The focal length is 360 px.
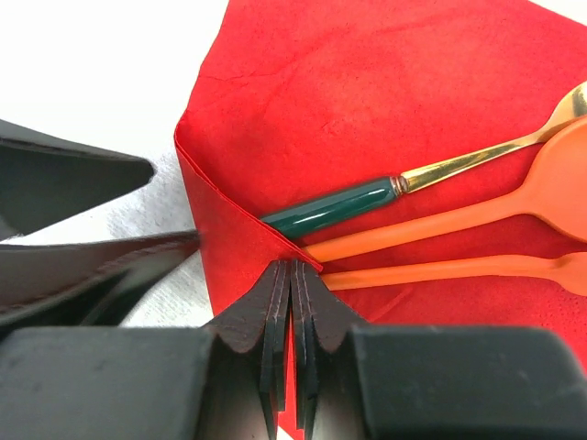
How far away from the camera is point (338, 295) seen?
0.155 m

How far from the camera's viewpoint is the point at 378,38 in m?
0.132

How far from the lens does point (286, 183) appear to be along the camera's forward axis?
155 mm

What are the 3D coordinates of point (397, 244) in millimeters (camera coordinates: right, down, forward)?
(40, 10, 138)

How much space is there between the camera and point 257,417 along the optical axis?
63 mm

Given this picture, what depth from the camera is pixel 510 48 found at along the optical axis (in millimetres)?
118

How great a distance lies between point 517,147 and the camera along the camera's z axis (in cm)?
12.1

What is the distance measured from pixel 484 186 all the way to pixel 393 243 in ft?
0.124

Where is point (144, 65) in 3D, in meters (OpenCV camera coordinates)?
(-0.071, -0.074, 0.174)

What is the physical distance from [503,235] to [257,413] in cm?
11.0

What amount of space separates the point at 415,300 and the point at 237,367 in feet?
0.387

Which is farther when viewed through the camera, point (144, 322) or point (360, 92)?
point (144, 322)

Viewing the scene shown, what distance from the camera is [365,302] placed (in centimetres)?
15.3

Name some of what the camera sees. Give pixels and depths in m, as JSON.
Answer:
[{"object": "red napkin", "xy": [367, 101], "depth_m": 0.137}]

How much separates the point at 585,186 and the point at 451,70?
0.057m

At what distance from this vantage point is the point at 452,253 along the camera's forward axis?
13.6 cm

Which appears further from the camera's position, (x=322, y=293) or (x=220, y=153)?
(x=220, y=153)

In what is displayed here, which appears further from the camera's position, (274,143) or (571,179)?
(274,143)
